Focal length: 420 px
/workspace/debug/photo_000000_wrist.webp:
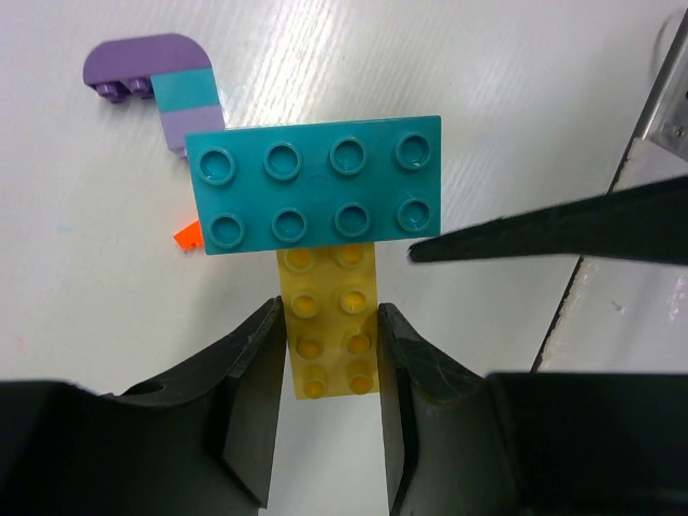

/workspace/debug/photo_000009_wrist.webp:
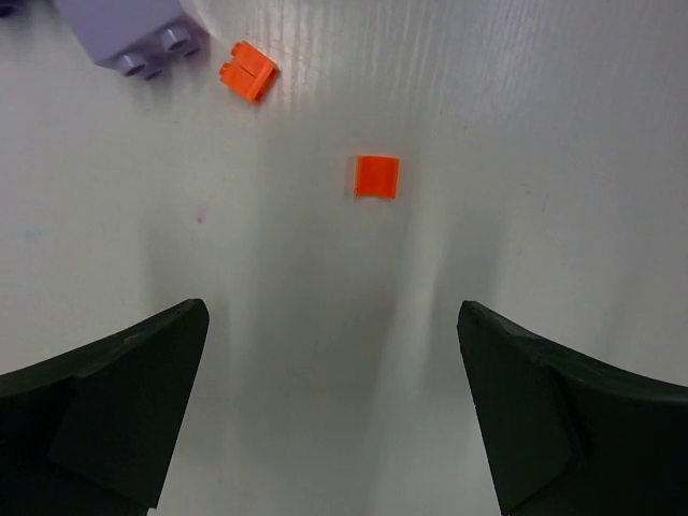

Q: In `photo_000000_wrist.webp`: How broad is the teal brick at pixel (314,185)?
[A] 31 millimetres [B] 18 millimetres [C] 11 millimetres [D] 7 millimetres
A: A
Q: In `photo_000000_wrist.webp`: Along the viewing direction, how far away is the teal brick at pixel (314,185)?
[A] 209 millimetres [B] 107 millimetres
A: B
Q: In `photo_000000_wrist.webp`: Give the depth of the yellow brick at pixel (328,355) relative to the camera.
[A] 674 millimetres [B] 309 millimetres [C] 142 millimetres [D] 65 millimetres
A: C
